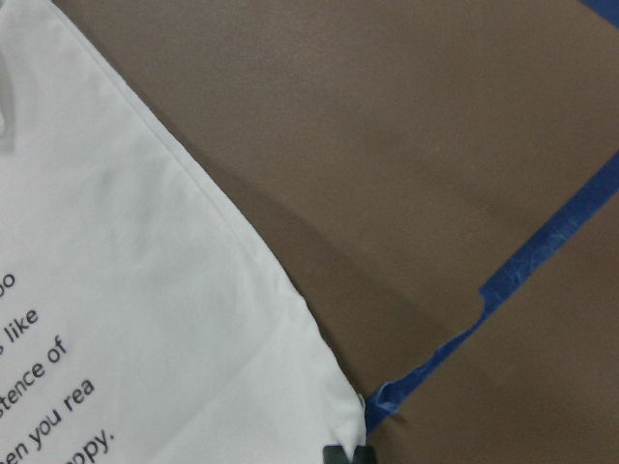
**How far off is the spot at (317, 167) from whoever took this picture in inches? Just the number.**
7.7

**Under 11 in from the camera, the spot at (527, 390)?**
Yes

**What's the depth to the spot at (407, 133) in inches? Just the number.**
7.4

**How far are the spot at (317, 167) and the spot at (519, 215) from each other in inches? Just the number.**
3.3

**What is the depth value of the spot at (384, 66) in inches? Just the number.**
7.6

**Estimate depth: the spot at (519, 215). [inches] Just the number.**
6.9

**Find the depth of the spot at (391, 286). [inches] Just the number.**
7.2

